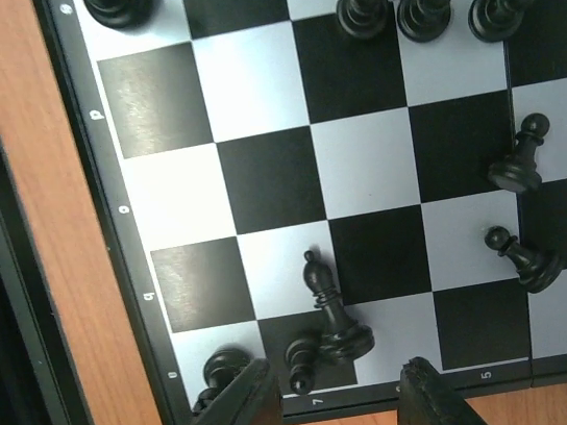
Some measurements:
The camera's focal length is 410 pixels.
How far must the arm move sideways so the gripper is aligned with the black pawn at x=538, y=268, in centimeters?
6.2 centimeters to the right.
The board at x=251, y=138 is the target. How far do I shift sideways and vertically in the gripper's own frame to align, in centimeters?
2.9 centimeters to the left; 4.3 centimeters up.
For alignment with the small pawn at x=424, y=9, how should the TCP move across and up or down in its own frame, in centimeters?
2.2 centimeters to the right; 7.9 centimeters up.
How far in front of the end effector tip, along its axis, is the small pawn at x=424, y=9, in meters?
Approx. 0.050 meters.
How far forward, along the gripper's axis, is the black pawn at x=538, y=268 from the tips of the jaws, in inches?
Approx. 1.6 inches.
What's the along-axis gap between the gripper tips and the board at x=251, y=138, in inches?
Approx. 2.4 inches.
